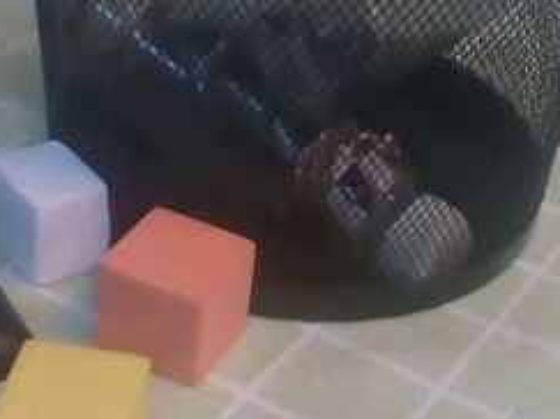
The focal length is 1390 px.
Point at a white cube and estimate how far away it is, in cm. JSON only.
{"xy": [44, 194], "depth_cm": 45.4}
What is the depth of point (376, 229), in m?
0.464
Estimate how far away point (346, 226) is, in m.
0.461
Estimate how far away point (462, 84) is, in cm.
44.7
